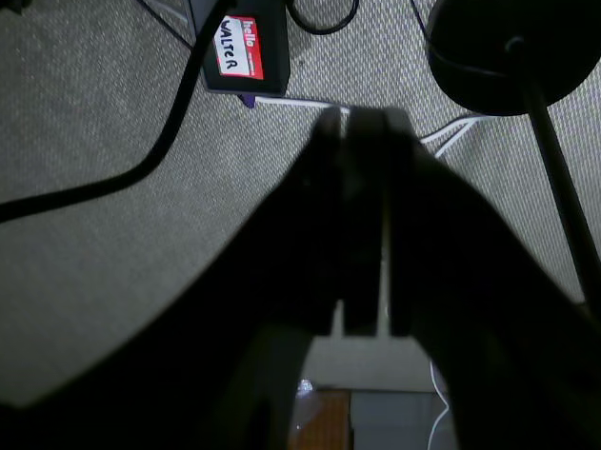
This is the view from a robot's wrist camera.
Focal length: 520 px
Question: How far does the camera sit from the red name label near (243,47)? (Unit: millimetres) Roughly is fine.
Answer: 574 mm

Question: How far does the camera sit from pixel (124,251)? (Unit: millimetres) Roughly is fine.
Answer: 987 mm

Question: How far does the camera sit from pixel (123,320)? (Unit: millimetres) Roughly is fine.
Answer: 1158 mm

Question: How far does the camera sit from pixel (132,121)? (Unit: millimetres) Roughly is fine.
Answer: 765 mm

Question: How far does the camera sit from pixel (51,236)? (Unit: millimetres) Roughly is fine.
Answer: 971 mm

